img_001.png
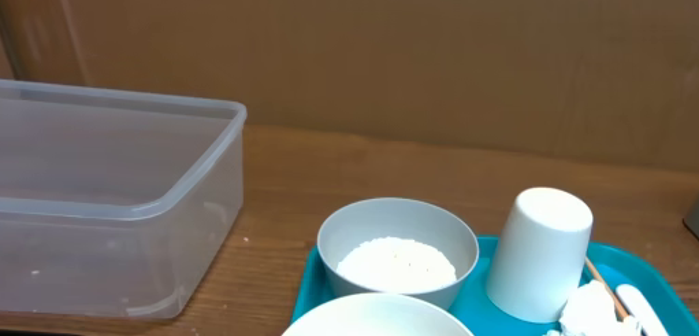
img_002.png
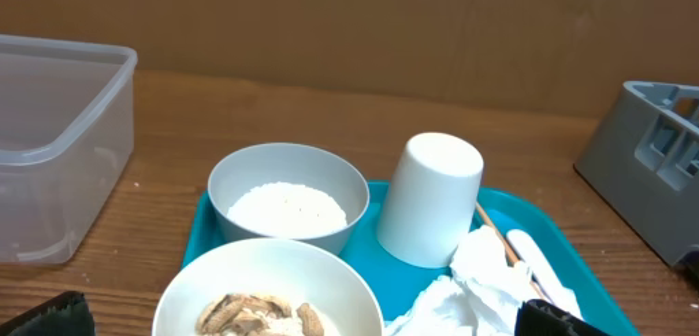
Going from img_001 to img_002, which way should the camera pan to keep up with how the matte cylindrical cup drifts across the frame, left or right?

left

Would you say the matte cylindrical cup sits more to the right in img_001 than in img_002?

yes

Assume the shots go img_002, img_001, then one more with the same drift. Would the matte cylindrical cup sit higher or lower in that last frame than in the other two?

lower

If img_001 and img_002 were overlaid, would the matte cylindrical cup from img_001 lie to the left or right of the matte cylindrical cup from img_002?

right

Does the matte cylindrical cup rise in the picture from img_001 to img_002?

yes

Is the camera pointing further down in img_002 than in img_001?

yes

